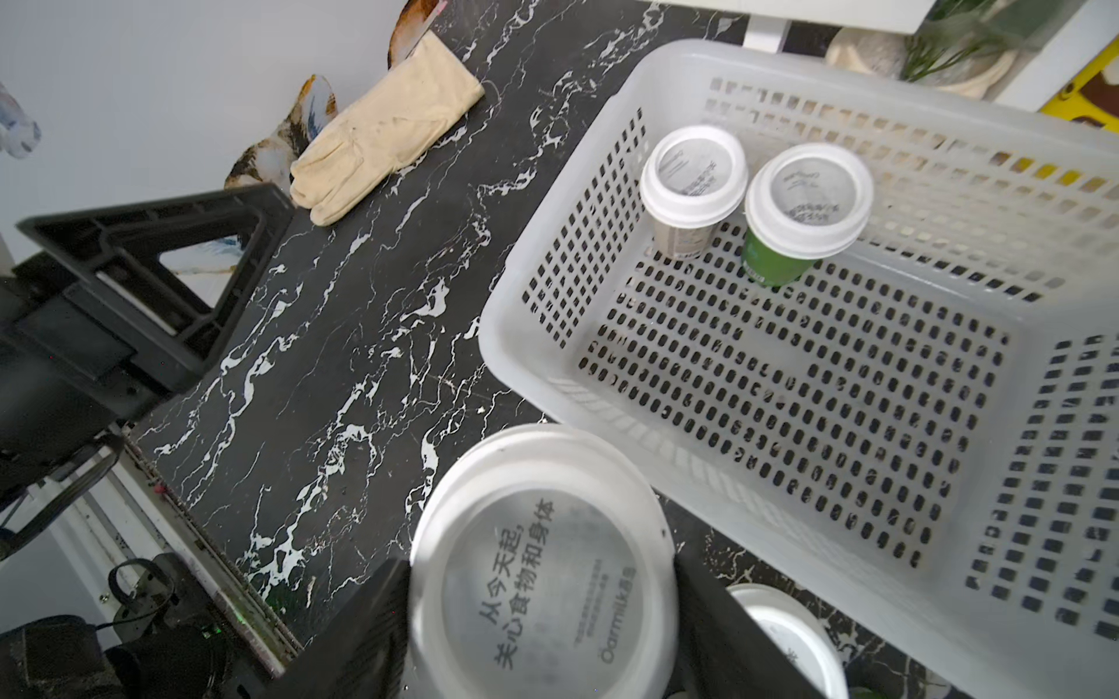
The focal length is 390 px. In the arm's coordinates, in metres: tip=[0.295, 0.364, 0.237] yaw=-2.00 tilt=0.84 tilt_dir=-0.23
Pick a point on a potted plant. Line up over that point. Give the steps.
Potted plant: at (957, 56)
Where the gripper would land: (549, 573)
Offset right in the picture ≈ 0.238 m
Offset up in the picture ≈ 0.266 m
Picture right, in the arm's axes = (cos(yaw), sin(yaw)) = (cos(-2.00), sin(-2.00)) = (-0.416, -0.909)
Picture up, in the arm's axes = (-sin(yaw), cos(yaw)) = (0.909, -0.416)
Move = offset right × picture right + offset up × picture up = 0.238 × (-0.416, -0.909) + 0.266 × (0.909, -0.416) = (0.143, -0.327) m
Goal = tip + move = (0.295, 0.364) + (0.143, -0.327) = (0.438, 0.037) m
Length of the move = √(0.143² + (-0.327)²) = 0.357 m
Lined up before moving (within 0.02 m)? 0.357 ≥ 0.02, so no
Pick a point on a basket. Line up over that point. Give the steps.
Basket: at (876, 416)
Where the gripper would land: (549, 573)
Offset right in the picture ≈ 0.193 m
Offset up in the picture ≈ 0.074 m
Picture right, in the arm's axes = (cos(yaw), sin(yaw)) = (cos(-2.00), sin(-2.00)) = (-0.416, -0.909)
Picture up, in the arm's axes = (-sin(yaw), cos(yaw)) = (0.909, -0.416)
Move = offset right × picture right + offset up × picture up = 0.193 × (-0.416, -0.909) + 0.074 × (0.909, -0.416) = (-0.013, -0.206) m
Goal = tip + move = (0.295, 0.364) + (-0.013, -0.206) = (0.282, 0.158) m
Length of the move = √((-0.013)² + (-0.206)²) = 0.206 m
Lined up before moving (within 0.02 m)? 0.206 ≥ 0.02, so no
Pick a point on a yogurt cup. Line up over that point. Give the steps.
Yogurt cup: at (697, 170)
Where the gripper would land: (549, 573)
Offset right in the picture ≈ 0.082 m
Offset up in the picture ≈ 0.228 m
Picture right, in the arm's axes = (cos(yaw), sin(yaw)) = (cos(-2.00), sin(-2.00)) = (-0.416, -0.909)
Picture up, in the arm's axes = (-sin(yaw), cos(yaw)) = (0.909, -0.416)
Move = offset right × picture right + offset up × picture up = 0.082 × (-0.416, -0.909) + 0.228 × (0.909, -0.416) = (0.173, -0.169) m
Goal = tip + move = (0.295, 0.364) + (0.173, -0.169) = (0.468, 0.195) m
Length of the move = √(0.173² + (-0.169)²) = 0.242 m
Lined up before moving (within 0.02 m)? 0.242 ≥ 0.02, so no
